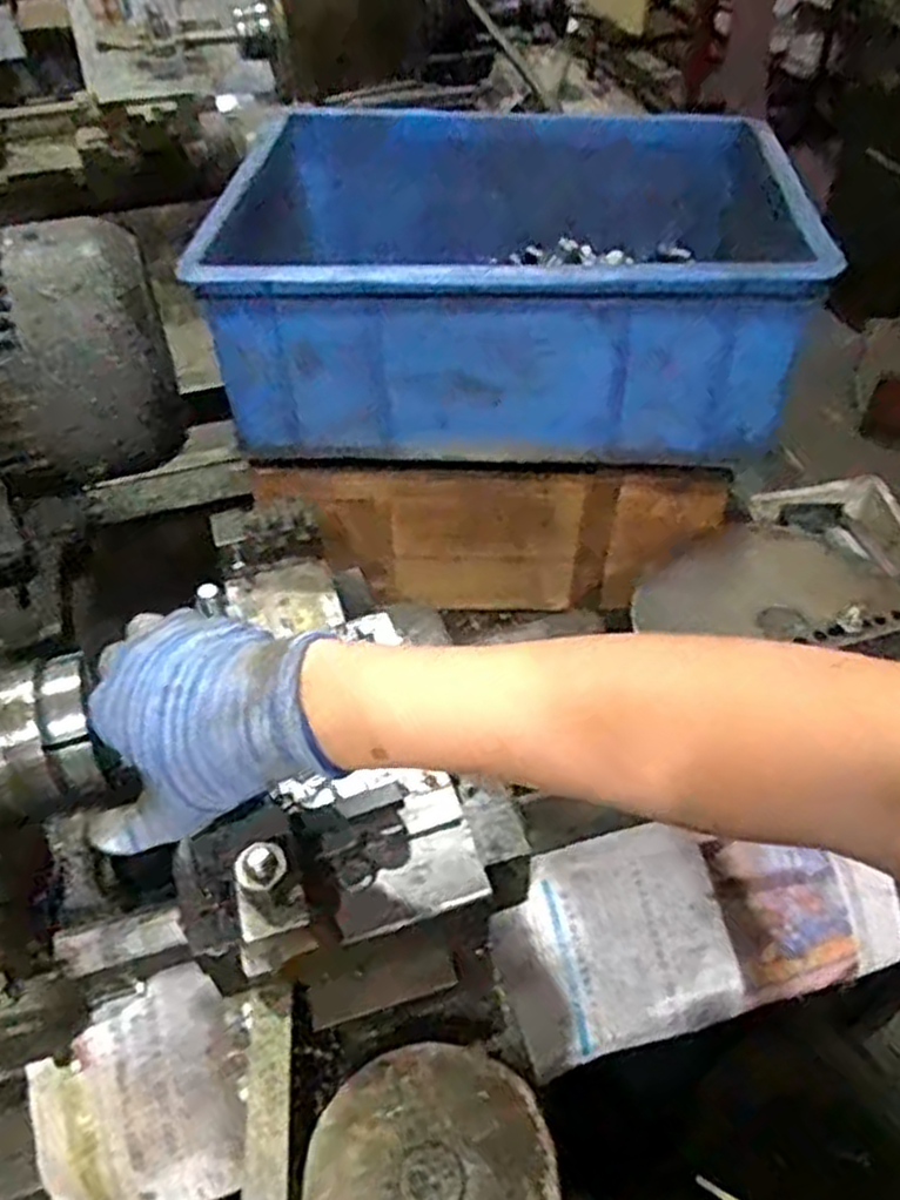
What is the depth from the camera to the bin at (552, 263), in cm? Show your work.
Edge pixels: (178, 267), (845, 267)
True size across the view ≈ 49.9 cm
Apparent size = 845 - 178 = 667 px
Focal length ≈ 900 px
Distance from the camera = focal length · true size / apparent size = 900 · 49.9 / 667 = 67.3 cm
